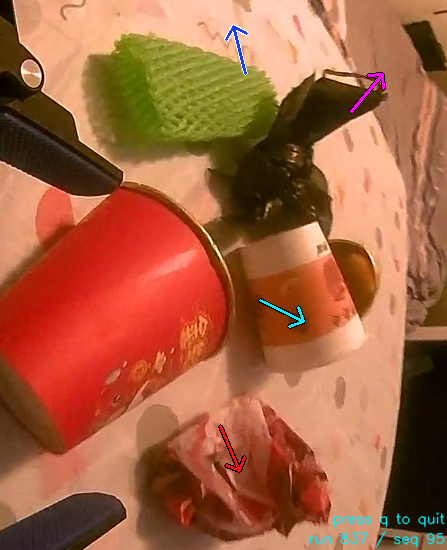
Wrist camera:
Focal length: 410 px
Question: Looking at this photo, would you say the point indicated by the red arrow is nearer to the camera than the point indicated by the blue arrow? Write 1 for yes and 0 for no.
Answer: 1

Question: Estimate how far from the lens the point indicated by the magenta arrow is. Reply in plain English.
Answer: 49.4 inches.

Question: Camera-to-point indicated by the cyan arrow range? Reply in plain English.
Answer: Around 8.9 inches.

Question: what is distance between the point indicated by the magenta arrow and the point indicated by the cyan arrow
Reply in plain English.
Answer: ~53.7 inches

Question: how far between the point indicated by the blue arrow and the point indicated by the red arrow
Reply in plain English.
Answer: 12.4 inches

